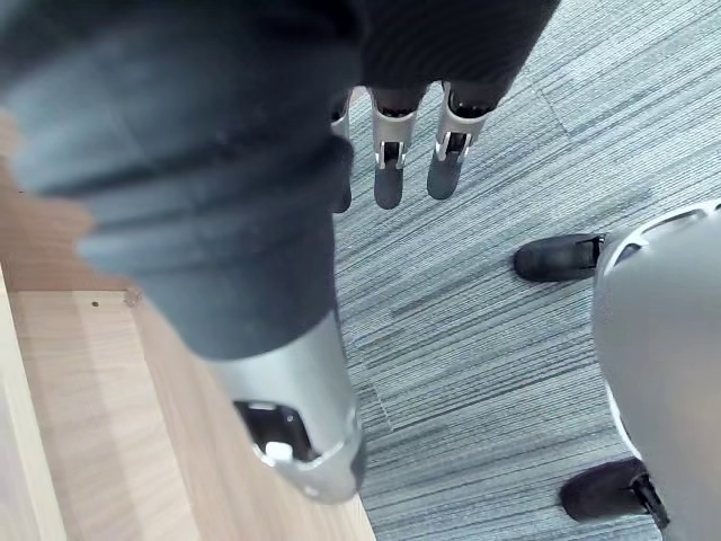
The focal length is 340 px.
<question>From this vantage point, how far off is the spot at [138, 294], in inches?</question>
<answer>approximately 31.1 inches</answer>
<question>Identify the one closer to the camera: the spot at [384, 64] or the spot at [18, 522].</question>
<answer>the spot at [384, 64]</answer>
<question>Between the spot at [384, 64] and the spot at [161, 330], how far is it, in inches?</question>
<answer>approximately 32.5 inches</answer>
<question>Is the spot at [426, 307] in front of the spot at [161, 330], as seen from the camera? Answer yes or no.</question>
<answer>yes</answer>
